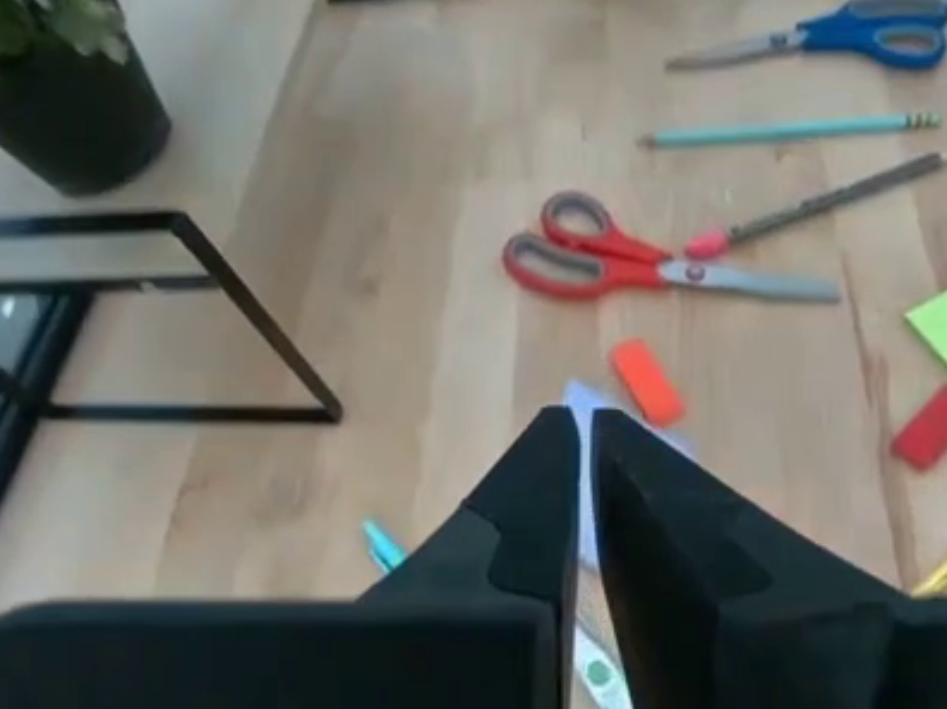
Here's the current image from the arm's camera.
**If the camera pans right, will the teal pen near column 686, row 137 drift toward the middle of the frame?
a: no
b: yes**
b

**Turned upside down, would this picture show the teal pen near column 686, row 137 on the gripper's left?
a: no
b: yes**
b

